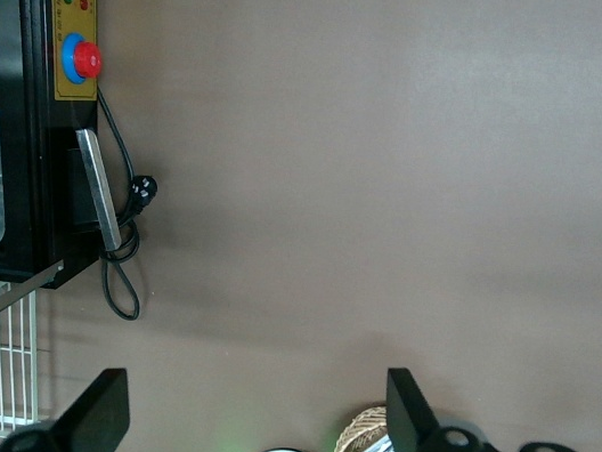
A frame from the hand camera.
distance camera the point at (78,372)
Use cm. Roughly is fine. About 70 cm.
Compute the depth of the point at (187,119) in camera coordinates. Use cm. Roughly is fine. About 58 cm.
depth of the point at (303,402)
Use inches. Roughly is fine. About 27 in.
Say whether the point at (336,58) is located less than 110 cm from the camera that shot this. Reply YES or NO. YES.
